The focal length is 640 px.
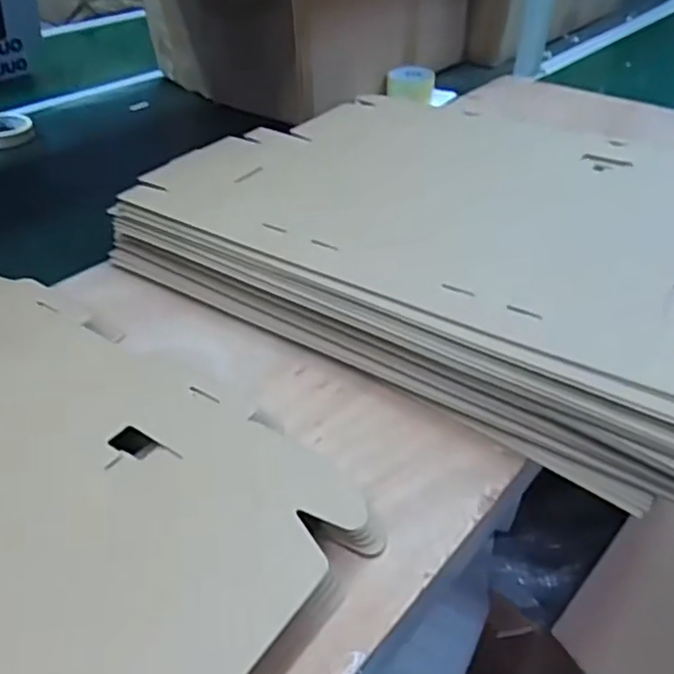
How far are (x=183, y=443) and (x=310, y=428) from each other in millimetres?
102

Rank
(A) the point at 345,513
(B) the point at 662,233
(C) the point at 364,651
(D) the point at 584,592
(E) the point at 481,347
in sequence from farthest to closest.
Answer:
(D) the point at 584,592, (B) the point at 662,233, (E) the point at 481,347, (A) the point at 345,513, (C) the point at 364,651

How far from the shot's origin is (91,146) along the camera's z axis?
1.113 meters

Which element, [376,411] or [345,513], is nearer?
[345,513]

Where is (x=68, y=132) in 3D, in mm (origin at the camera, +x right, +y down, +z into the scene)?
(-447, -340, 1073)

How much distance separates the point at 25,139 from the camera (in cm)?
102.8

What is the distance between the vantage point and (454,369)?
0.533m

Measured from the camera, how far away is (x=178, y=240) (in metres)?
0.652

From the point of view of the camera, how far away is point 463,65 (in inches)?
53.48

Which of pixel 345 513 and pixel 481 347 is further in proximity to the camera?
pixel 481 347

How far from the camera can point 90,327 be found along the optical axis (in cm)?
58.0

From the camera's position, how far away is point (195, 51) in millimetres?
1132

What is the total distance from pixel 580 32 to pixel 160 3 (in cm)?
99.5

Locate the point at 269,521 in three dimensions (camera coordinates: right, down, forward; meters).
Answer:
(-0.043, 0.118, 0.410)

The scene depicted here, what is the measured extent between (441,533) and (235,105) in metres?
0.910

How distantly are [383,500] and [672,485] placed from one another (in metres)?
0.199

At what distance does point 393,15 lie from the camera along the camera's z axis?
112.9 centimetres

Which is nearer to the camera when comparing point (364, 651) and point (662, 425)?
point (364, 651)

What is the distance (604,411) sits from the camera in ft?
1.544

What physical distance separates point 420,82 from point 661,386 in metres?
0.858

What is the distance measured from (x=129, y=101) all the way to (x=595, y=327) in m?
0.957

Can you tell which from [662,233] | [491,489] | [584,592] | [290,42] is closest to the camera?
[491,489]

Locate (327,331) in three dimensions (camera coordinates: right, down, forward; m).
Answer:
(-0.008, -0.005, 0.582)
